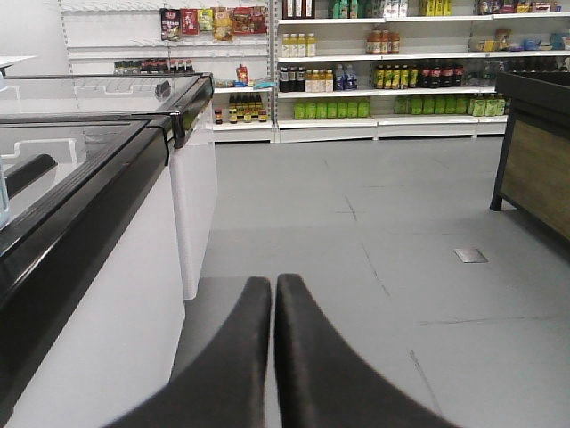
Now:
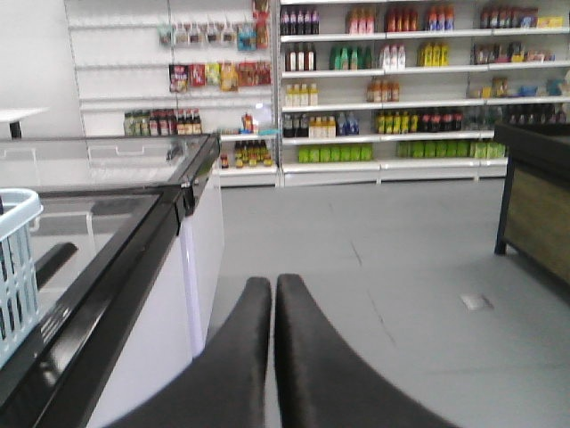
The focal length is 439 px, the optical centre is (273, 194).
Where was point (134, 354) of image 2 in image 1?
[118, 273]
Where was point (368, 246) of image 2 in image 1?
[363, 199]
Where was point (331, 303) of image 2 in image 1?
[325, 252]
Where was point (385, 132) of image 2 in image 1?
[383, 86]
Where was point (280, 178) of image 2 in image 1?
[276, 134]
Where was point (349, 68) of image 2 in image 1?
[348, 16]
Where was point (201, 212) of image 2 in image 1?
[193, 152]
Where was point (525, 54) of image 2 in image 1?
[530, 5]
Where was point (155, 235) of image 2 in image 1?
[141, 155]
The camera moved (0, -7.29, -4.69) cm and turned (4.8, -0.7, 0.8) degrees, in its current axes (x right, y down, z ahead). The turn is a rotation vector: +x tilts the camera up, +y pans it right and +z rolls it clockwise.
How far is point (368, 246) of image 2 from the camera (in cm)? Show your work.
Match in image 1: (363, 199)
Lens distortion: small
Without the rotation = (363, 199) rotated by (-4.8, 0.7, -0.8) degrees = (369, 235)
Parallax in y = 235 - 246 = -11 px
Pixels from centre = 235 - 194 = 41 px
Depth = (focal length * move down - pixels from centre * move ahead) / parallax = (439 * (-7.29) - 41 * (-4.69)) / (-11) = (-3200.31 - (-192.29)) / (-11) = -3008.02 / (-11) = 273.5 cm
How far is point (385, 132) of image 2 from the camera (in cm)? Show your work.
Match in image 1: (383, 86)
Lens distortion: small
Without the rotation = (383, 86) rotated by (-4.8, 0.7, -0.8) degrees = (386, 123)
Parallax in y = 123 - 132 = -9 px, too small to triangulate
Depth by eye ≈ 410.3 cm
